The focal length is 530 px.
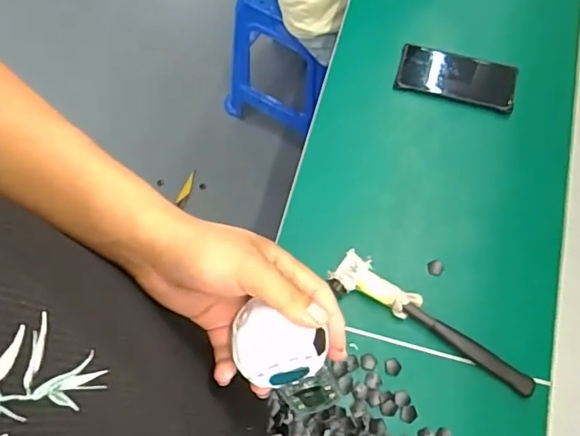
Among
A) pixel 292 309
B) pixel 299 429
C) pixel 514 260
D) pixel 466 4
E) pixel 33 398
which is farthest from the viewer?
pixel 466 4

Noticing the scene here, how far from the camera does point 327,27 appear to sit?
104.2cm

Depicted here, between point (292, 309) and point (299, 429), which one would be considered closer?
point (292, 309)

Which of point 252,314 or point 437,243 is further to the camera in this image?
point 437,243

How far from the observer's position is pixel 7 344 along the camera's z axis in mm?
186

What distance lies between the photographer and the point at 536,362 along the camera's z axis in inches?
24.42

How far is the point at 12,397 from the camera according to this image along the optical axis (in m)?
0.184

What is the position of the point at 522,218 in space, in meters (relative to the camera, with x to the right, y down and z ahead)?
(0.294, 0.000, 0.674)

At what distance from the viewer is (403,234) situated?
70.0 centimetres

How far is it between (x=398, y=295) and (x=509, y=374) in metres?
0.149

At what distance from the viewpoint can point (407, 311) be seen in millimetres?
620

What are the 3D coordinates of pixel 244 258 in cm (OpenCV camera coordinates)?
(-2.8, 2.5, 32.6)

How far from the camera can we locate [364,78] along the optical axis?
0.747 metres

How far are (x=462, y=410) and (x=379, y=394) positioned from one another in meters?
0.091

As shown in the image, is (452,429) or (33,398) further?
(452,429)

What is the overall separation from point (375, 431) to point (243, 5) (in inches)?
38.33

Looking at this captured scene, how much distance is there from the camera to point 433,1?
2.616ft

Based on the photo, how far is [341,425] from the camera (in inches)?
22.77

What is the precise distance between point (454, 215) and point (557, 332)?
182 mm

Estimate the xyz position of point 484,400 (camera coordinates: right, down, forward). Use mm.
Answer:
(215, 202, 588)

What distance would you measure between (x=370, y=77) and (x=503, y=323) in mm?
370

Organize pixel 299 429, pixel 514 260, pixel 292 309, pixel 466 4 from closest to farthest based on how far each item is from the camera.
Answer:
pixel 292 309 → pixel 299 429 → pixel 514 260 → pixel 466 4

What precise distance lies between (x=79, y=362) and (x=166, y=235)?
125mm
